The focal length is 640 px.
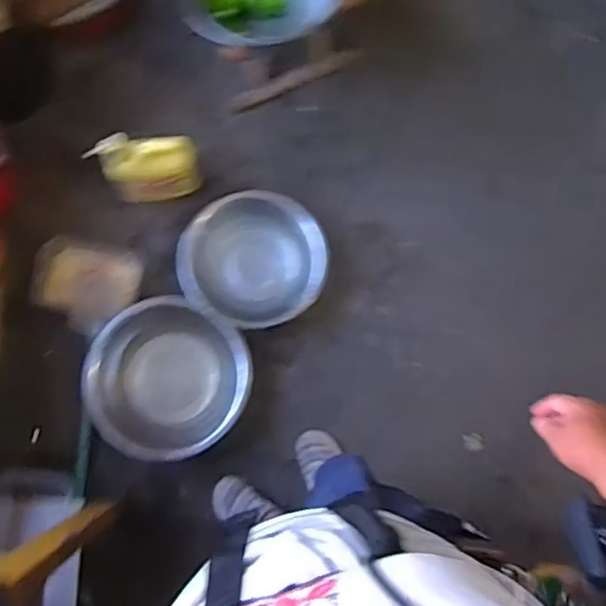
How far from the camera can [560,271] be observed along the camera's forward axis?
140.2 cm

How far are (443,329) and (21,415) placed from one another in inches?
34.40

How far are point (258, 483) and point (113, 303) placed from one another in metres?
0.456

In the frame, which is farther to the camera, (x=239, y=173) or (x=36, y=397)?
(x=239, y=173)

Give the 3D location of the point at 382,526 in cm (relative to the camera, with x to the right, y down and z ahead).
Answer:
(5.4, 15.3, 43.7)

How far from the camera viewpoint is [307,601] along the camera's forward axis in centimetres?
32.4

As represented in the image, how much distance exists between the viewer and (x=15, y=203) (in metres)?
1.211

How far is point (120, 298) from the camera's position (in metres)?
1.258

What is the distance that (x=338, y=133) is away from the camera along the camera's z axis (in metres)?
1.402

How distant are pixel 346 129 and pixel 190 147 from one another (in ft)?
1.269

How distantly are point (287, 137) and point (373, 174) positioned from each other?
0.206 m

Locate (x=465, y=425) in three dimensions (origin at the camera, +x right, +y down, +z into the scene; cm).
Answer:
(34.1, 25.7, 133.8)

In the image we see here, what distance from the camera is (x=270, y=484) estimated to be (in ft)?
4.110

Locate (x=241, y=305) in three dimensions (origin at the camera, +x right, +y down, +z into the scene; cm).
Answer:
(-12.1, 0.5, 125.5)

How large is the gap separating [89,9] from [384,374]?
0.959m

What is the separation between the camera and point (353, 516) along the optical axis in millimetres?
468

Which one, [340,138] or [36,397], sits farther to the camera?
[340,138]

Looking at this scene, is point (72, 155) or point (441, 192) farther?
point (441, 192)

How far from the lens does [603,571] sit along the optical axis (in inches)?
18.83

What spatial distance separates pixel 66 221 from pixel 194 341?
350mm

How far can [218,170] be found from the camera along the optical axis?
4.601ft
